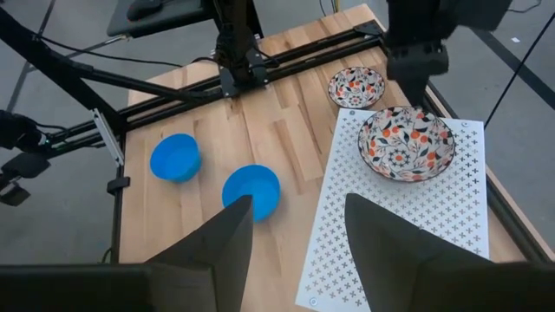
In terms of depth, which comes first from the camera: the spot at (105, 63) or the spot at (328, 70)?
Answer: the spot at (328, 70)
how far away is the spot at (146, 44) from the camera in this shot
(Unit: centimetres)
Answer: 242 centimetres
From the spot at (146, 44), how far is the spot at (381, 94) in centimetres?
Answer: 242 centimetres
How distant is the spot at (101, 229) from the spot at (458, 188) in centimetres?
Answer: 185 centimetres
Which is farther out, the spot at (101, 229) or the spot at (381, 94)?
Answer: the spot at (101, 229)
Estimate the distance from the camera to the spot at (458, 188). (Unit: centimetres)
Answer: 38 centimetres
